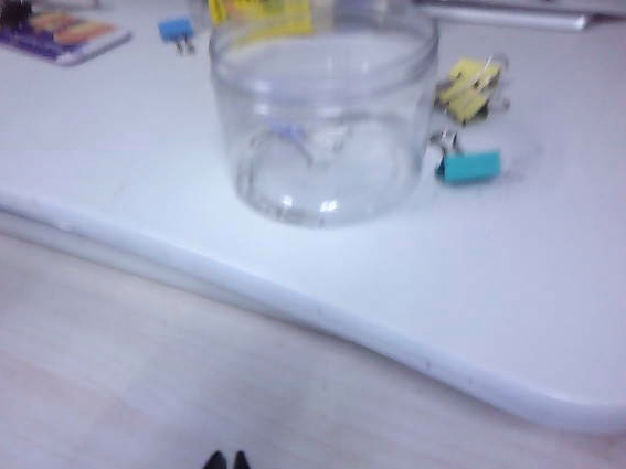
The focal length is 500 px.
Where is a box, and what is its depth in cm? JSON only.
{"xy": [322, 123], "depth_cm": 20.0}
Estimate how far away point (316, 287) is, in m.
0.20
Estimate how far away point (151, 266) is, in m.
0.27
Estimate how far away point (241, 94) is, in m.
0.21
